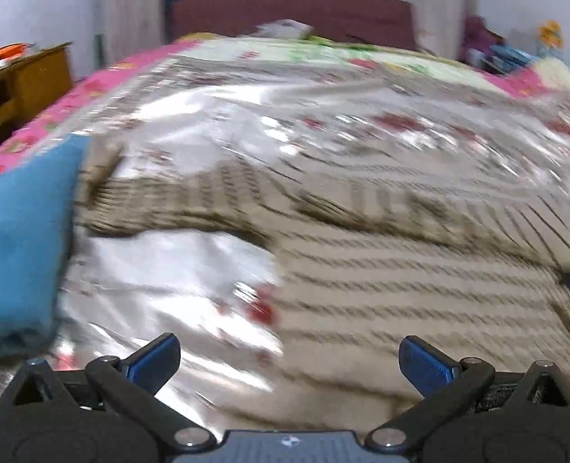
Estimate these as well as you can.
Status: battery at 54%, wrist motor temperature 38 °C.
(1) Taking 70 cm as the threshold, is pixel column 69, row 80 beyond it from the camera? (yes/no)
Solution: yes
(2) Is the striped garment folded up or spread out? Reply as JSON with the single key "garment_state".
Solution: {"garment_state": "spread out"}
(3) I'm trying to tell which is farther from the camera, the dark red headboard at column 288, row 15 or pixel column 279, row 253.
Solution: the dark red headboard at column 288, row 15
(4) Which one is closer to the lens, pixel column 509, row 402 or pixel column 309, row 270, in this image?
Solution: pixel column 509, row 402
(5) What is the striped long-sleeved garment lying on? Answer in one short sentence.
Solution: It is lying on a shiny silver sheet with reddish patterns.
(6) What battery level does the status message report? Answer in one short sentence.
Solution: The battery level is reported as 54%.
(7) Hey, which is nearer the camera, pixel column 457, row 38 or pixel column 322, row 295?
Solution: pixel column 322, row 295
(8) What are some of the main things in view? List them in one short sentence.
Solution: In view are a striped top, a shiny silver sheet, a blue item at the left, a wooden piece of furniture, a dark red headboard and two gripper fingers.
